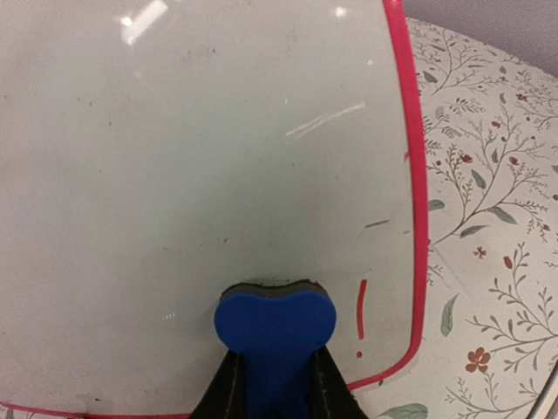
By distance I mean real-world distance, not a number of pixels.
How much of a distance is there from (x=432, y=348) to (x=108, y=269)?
0.183m

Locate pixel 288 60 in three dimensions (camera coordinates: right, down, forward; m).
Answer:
(0.003, -0.039, 0.074)

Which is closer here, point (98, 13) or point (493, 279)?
point (98, 13)

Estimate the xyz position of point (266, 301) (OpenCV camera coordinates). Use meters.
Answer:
(-0.003, 0.028, 0.083)

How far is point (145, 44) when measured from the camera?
0.068 m

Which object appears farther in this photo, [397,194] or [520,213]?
[520,213]

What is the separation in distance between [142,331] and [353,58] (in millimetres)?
125

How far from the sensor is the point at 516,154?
0.231m

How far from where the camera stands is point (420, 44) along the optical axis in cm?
38.9

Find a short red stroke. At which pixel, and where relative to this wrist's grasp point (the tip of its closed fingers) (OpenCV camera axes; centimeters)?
(360, 309), offset (3.3, -1.1, 1.7)

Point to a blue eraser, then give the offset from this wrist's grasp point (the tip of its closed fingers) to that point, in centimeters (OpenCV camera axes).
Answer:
[275, 327], offset (0.0, -1.6, -1.1)

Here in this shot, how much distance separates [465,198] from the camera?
0.215 m

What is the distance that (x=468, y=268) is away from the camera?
0.181m

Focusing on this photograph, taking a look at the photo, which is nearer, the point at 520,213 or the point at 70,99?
the point at 70,99

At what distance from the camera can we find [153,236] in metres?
0.091

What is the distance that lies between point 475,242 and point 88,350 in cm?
25.8

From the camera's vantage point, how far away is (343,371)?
0.415 feet

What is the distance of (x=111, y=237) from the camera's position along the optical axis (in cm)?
9.0

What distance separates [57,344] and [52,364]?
2.6cm
